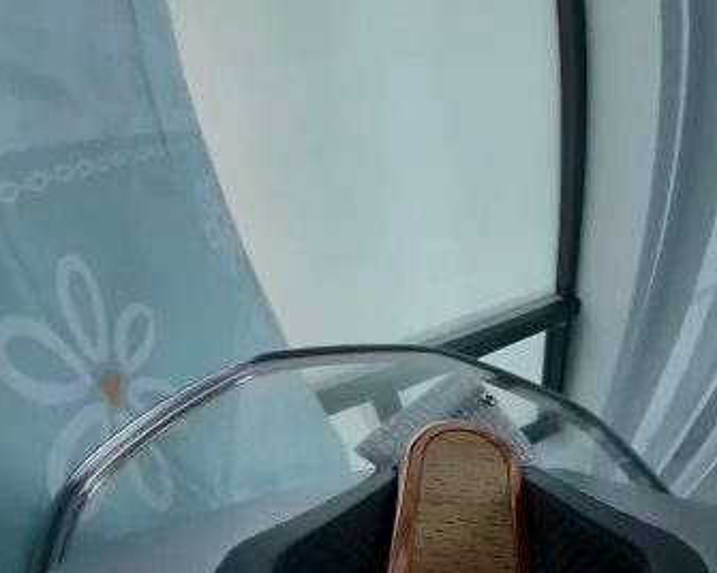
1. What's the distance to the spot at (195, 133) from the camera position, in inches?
19.0in.
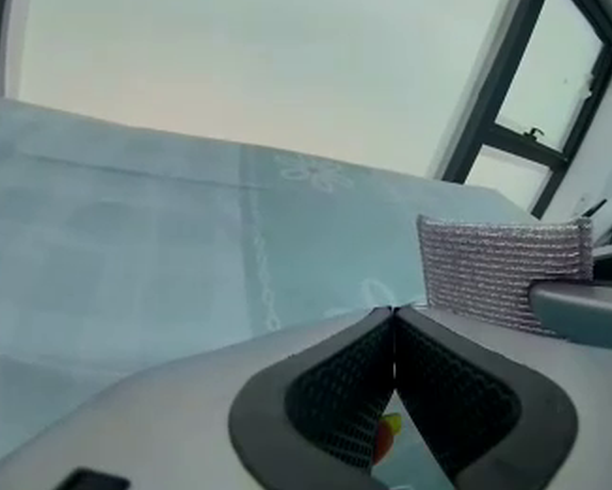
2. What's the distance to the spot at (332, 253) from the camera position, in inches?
14.0in.
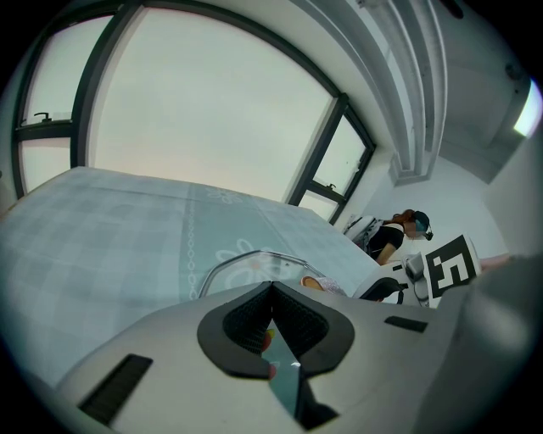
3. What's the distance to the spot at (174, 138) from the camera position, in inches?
22.7in.
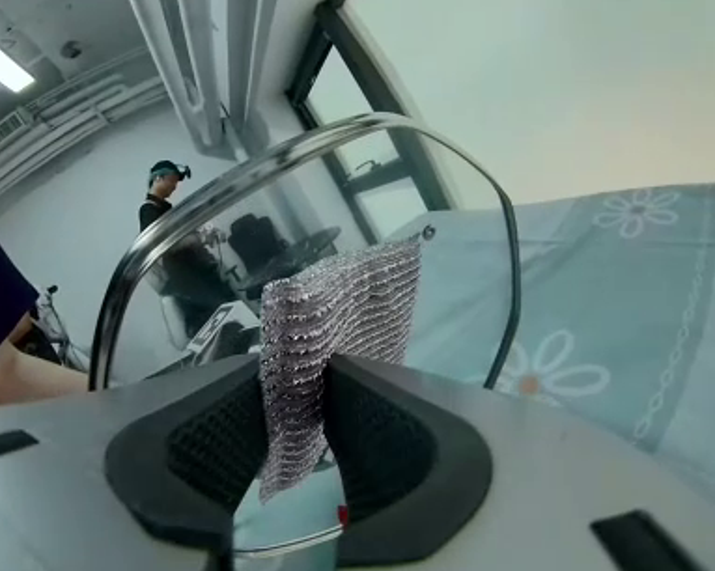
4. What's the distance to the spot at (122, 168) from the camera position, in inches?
83.4in.
